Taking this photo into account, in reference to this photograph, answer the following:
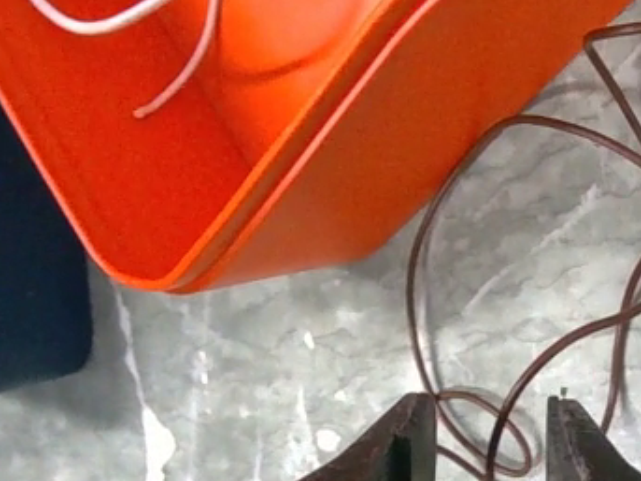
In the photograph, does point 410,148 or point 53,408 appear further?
point 53,408

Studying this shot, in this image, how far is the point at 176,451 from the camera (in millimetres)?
282

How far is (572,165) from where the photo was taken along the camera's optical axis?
6.63 inches

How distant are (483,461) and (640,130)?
0.090 meters

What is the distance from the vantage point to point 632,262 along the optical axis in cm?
16.1

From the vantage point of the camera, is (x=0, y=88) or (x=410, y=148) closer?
(x=410, y=148)

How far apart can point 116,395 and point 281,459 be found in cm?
7.9

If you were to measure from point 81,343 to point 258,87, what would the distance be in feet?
0.407

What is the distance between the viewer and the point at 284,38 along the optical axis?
0.718ft

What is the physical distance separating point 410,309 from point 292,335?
0.144ft

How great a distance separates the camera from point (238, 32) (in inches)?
9.03

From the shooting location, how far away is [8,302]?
28.1cm

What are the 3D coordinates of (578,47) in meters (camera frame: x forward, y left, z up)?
(0.162, -0.052, 0.040)

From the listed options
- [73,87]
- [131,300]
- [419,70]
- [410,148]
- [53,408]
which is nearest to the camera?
[419,70]

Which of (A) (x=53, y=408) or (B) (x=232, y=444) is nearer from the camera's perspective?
(B) (x=232, y=444)

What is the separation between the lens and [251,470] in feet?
0.843

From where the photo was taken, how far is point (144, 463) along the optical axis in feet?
0.969

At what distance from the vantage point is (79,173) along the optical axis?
197 millimetres

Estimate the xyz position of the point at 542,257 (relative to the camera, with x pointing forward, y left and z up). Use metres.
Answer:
(0.176, -0.049, -0.003)

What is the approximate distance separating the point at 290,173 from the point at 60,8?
103 millimetres

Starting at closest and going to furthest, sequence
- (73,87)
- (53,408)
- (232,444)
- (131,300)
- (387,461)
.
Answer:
(387,461), (73,87), (232,444), (131,300), (53,408)

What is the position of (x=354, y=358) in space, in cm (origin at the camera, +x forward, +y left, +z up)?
(22.0, -0.9, -3.2)

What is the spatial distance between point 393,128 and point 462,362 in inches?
2.67
